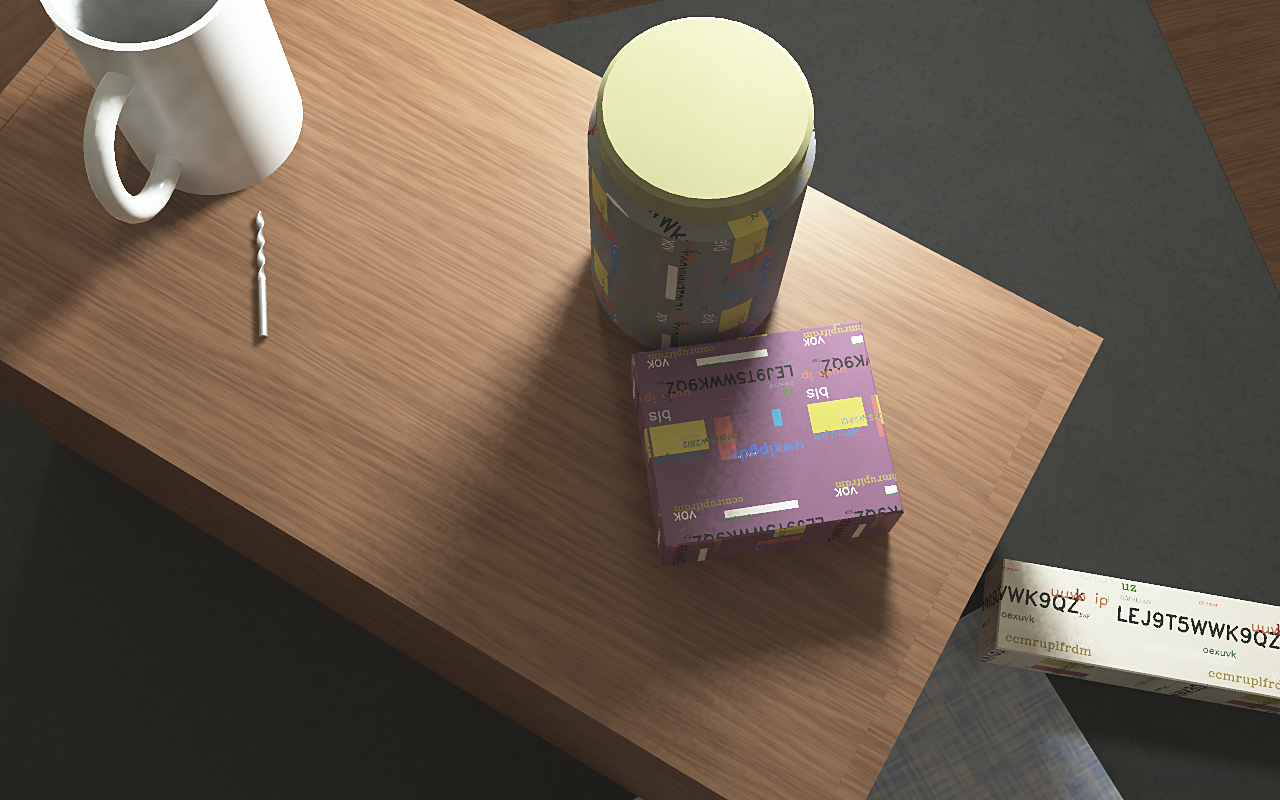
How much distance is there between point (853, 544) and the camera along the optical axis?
0.531 m

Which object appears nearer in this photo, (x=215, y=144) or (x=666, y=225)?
(x=666, y=225)

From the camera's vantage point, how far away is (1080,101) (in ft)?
2.768

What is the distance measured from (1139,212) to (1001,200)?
0.260 feet

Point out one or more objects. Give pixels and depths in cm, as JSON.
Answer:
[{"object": "box", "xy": [763, 443], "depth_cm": 51.2}, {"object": "mug", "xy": [181, 95], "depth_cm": 50.6}]

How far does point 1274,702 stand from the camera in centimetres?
70.0

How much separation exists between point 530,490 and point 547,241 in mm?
103

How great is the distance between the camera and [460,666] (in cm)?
61.6

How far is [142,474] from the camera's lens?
0.650m

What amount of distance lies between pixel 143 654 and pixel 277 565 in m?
0.104

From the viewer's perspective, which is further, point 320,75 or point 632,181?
point 320,75

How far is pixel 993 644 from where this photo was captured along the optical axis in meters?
0.701

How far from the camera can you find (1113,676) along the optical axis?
709 millimetres

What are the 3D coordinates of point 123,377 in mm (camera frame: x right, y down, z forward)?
(-198, -9, 547)

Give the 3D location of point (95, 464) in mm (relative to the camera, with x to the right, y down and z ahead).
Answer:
(-287, 34, 756)

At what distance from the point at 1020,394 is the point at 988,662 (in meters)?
0.226

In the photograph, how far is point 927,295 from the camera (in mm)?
565

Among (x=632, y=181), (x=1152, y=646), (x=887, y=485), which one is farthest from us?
(x=1152, y=646)
